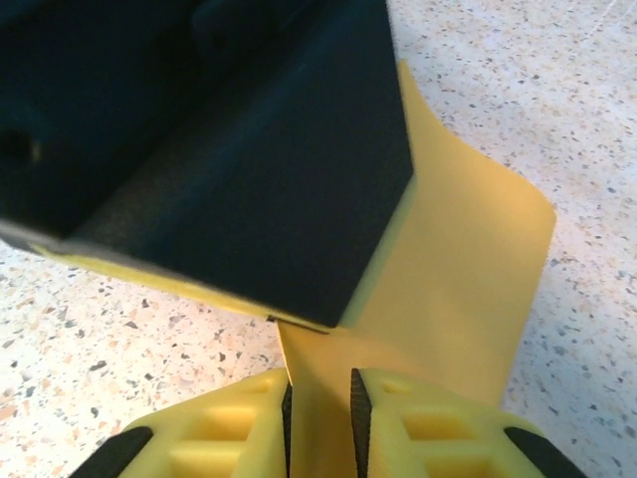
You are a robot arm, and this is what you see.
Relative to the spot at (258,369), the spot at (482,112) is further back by 7.6 cm.
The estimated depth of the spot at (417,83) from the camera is 20.1 cm.
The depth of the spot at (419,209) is 15.3 cm.
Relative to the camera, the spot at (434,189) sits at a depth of 15.8 cm.
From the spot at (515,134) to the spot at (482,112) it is 2.0 cm.
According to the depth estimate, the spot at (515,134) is 18.8 cm from the camera.
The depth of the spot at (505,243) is 14.9 cm.
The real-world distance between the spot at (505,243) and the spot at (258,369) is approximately 10.2 cm.
